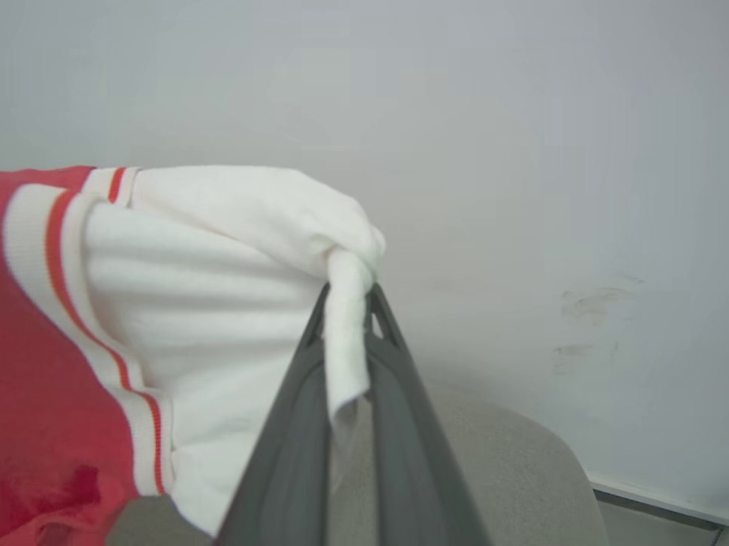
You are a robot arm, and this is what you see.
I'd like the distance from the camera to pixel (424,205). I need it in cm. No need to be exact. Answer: Around 46 centimeters.
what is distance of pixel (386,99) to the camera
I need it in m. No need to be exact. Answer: It's 0.40 meters away.
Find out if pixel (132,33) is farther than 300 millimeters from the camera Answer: Yep.
